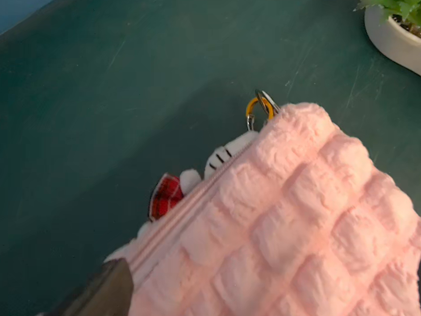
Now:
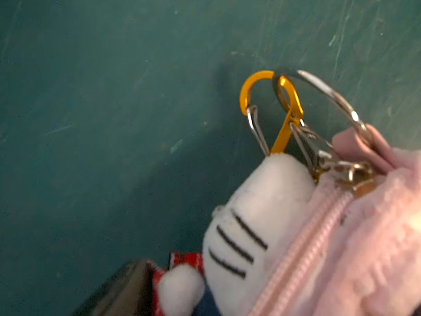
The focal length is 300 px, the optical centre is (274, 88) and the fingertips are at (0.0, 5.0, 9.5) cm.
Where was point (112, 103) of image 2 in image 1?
[162, 95]
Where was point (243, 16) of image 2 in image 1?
[241, 64]
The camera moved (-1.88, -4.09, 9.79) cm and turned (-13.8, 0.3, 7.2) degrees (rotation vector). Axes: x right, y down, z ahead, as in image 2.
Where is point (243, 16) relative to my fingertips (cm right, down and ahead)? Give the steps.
Match in image 1: (241, 64)
Lens distortion: small
With the camera's turn undone = (241, 64) rotated by (13.8, -0.3, -7.2) degrees = (230, -7)
Disparity in y = -7 - 16 = -23 px
Pixels from centre = -7 - 88 = -95 px
Depth = (focal length * move down - pixels from centre * move ahead) / disparity = (300 * (-4.09) - (-95) * 9.79) / (-23) = (-1227 - (-930.05)) / (-23) = -296.95 / (-23) = 12.9 cm
Right of the camera: about -1.4 cm
Down from the camera: about -2.9 cm
From the fingertips = (right, down, depth) - fingertips = (-1.4, -2.9, 12.9) - (0.0, 5.0, 9.5) = (-1.4, -7.9, 3.4) cm
Between the fingers? no
